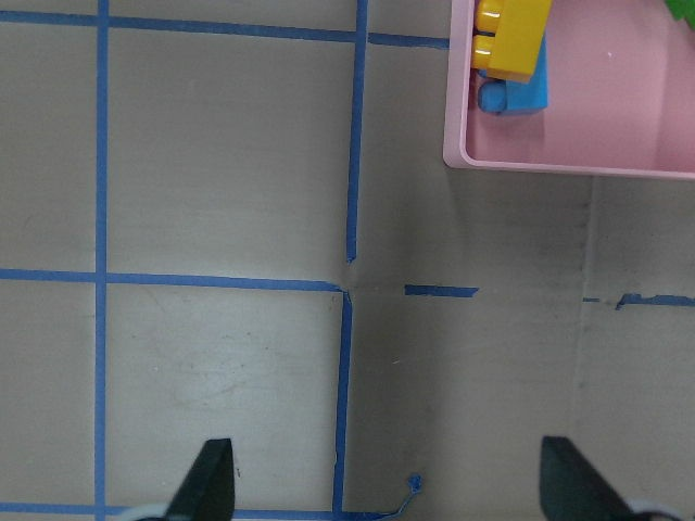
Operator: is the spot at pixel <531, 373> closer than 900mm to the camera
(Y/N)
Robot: Y
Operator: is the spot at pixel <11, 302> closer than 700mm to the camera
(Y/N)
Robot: Y
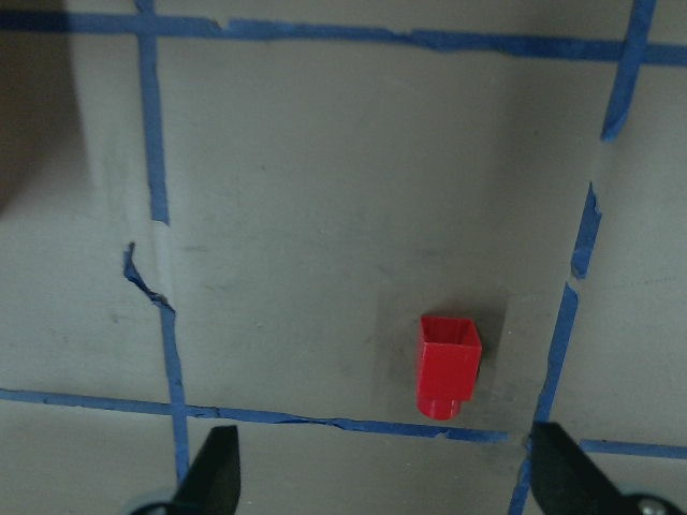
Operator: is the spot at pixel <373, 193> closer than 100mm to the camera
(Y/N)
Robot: N
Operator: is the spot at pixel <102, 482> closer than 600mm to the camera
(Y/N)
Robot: Y
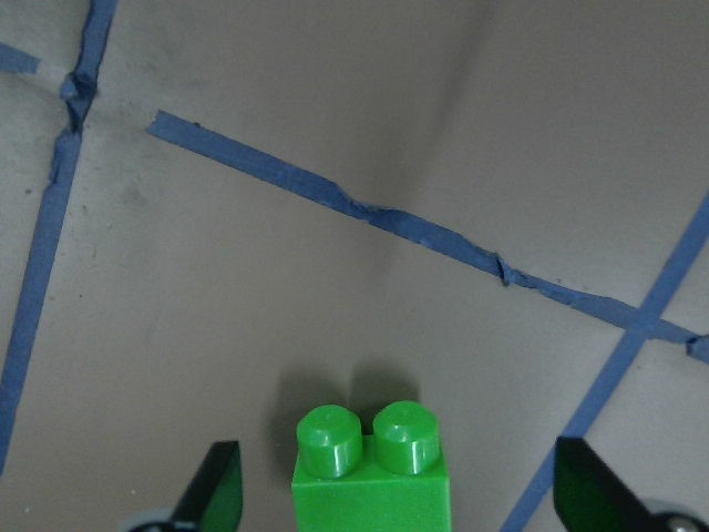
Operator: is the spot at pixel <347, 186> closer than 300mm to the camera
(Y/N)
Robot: Y
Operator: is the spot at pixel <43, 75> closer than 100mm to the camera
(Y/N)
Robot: N
